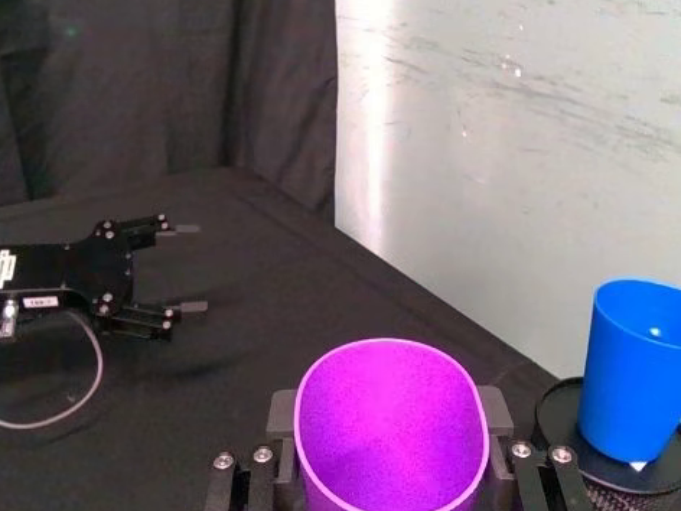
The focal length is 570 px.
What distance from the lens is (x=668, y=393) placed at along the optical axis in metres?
0.27

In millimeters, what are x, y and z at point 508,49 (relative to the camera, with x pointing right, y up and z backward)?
(236, 289, -780)

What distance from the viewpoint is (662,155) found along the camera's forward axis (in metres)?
0.64

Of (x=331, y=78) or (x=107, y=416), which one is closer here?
(x=107, y=416)

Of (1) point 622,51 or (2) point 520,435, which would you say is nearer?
(2) point 520,435

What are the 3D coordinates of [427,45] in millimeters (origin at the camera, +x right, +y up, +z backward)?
(143, 344, -913)

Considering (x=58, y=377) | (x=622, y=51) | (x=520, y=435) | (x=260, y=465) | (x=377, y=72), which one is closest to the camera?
(x=260, y=465)

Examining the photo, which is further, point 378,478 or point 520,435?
point 520,435

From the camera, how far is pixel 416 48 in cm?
93.7

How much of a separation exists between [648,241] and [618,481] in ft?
1.55

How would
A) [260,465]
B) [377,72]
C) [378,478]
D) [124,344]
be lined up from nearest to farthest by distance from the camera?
[260,465]
[378,478]
[124,344]
[377,72]

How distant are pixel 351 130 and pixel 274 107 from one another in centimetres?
26.0

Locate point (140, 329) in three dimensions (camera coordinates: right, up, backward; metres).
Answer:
(-0.140, -0.052, -0.400)

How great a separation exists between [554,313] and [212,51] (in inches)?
25.03

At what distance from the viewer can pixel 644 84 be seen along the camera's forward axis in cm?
63.3

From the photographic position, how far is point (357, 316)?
57.3cm

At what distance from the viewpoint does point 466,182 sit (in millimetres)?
919

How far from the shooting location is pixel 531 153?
79.2 centimetres

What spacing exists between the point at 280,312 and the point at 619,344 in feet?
1.19

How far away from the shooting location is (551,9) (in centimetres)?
70.5

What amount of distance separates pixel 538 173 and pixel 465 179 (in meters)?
0.15

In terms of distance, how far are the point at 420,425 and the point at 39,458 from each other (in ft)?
1.13

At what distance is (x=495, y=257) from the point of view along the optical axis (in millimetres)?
909
